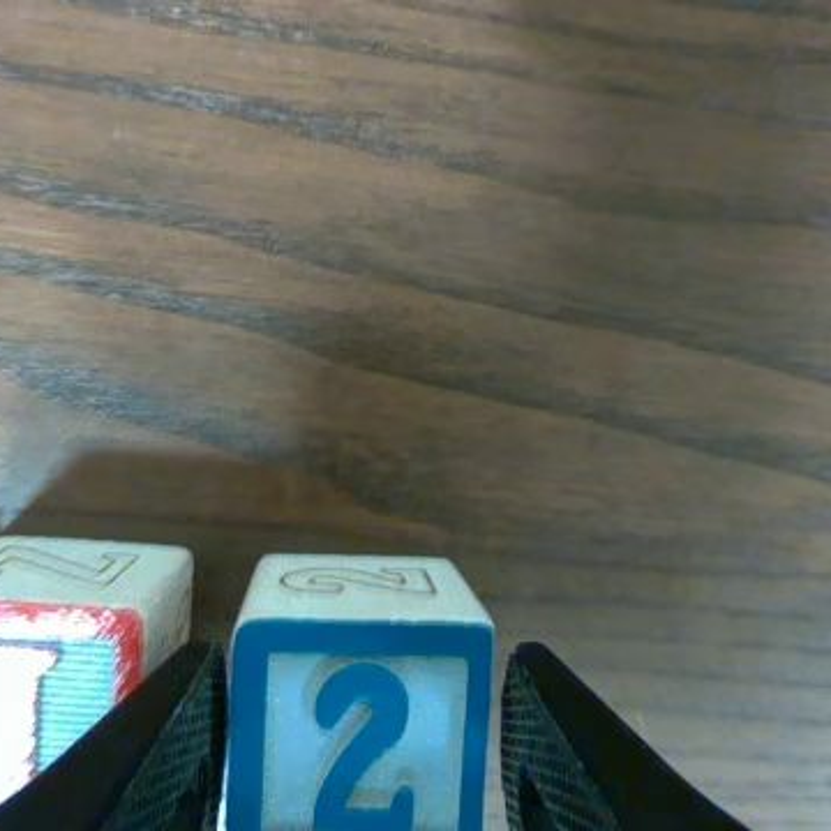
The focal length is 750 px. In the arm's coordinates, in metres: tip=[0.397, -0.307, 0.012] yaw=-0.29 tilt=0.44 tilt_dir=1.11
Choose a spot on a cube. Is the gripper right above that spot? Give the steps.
Cube: at (361, 647)
Going straight down, the gripper lands at: (351, 681)
Error right in the picture ≈ 0.001 m
Error up in the picture ≈ 0.009 m
Picture right, in the arm's axes = (cos(yaw), sin(yaw)) = (cos(-0.29), sin(-0.29)) = (0.958, -0.286)
Picture up, in the arm's axes = (-sin(yaw), cos(yaw)) = (0.286, 0.958)
Move = error right × picture right + error up × picture up = 0.001 × (0.958, -0.286) + 0.009 × (0.286, 0.958) = (0.004, 0.008) m
Target = tip + move = (0.397, -0.307) + (0.004, 0.008) = (0.401, -0.299) m
Distance to move = √(0.004² + 0.008²) = 0.009 m
Lined up (within 0.02 m)? 0.009 < 0.02, so yes
